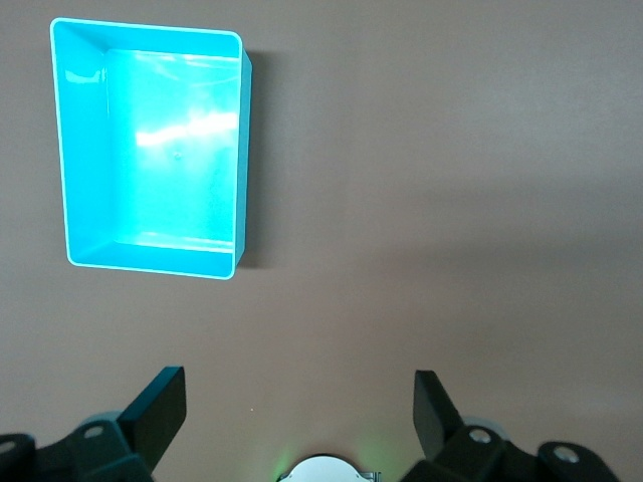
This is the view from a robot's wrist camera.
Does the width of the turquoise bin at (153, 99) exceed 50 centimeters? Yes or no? no
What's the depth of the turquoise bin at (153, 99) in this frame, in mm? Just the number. 589
